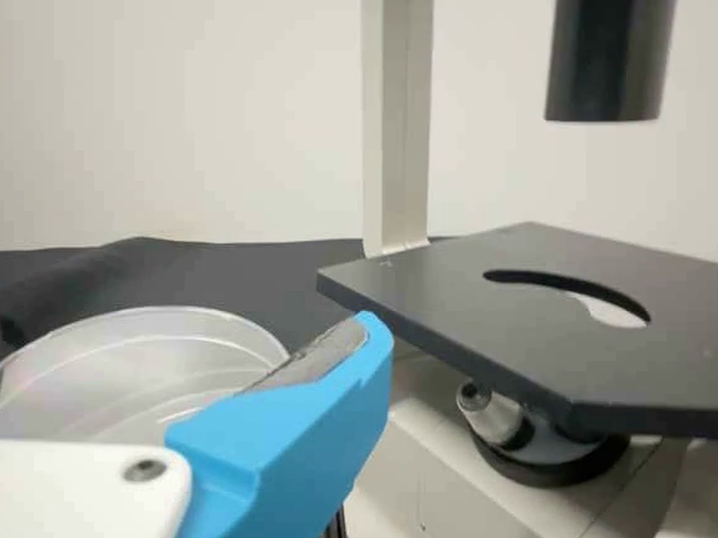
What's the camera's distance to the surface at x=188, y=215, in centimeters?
99.5
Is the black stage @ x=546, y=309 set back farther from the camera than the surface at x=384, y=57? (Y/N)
N.
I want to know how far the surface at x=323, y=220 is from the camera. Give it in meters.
0.988
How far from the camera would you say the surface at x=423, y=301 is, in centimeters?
26.9
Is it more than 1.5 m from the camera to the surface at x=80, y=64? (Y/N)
N.
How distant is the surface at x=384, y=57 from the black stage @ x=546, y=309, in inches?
7.0
